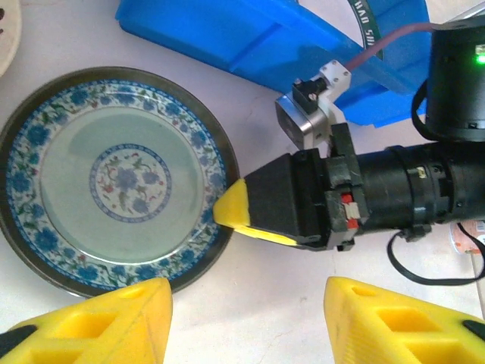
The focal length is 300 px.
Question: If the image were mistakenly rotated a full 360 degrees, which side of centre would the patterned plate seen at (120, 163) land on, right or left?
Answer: left

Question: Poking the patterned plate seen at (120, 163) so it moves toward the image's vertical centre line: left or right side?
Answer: left

